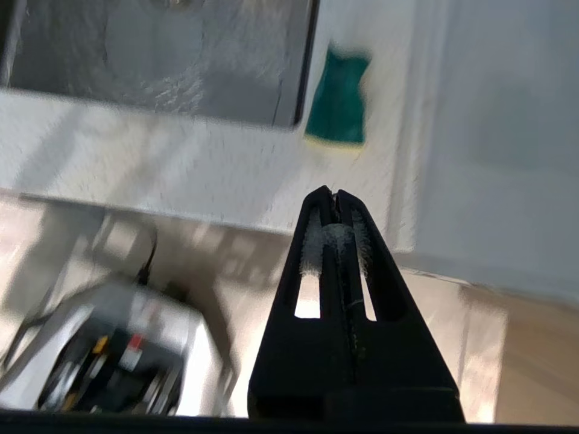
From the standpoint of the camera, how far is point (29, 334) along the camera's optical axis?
1046 millimetres

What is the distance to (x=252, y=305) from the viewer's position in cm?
117.7

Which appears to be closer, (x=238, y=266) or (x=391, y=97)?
(x=391, y=97)

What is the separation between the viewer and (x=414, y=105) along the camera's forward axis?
1.277 ft

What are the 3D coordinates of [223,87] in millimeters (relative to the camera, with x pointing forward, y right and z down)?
(627, -106, -207)

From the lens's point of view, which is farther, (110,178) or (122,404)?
(122,404)

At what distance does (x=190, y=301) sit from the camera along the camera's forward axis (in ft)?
3.845

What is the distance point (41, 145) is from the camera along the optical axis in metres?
0.395

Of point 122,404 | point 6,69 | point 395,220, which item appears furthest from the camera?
point 122,404

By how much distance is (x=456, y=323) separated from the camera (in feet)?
3.650

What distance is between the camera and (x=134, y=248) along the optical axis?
1.222m

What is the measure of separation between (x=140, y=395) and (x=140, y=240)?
0.451 m

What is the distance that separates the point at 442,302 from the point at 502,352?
201 mm

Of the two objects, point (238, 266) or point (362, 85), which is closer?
point (362, 85)

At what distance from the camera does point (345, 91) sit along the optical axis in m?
0.384

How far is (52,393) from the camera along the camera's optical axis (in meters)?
0.990

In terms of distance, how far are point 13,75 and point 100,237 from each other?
0.685 m

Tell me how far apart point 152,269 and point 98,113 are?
857 millimetres

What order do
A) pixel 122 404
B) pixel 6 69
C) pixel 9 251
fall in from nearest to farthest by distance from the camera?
1. pixel 6 69
2. pixel 122 404
3. pixel 9 251

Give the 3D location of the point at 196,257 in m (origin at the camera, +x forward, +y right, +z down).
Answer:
(1.184, -0.281, 0.124)

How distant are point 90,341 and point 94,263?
0.286 m

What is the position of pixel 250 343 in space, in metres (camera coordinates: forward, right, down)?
(1.172, -0.116, 0.382)

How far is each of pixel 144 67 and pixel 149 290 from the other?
0.689 m
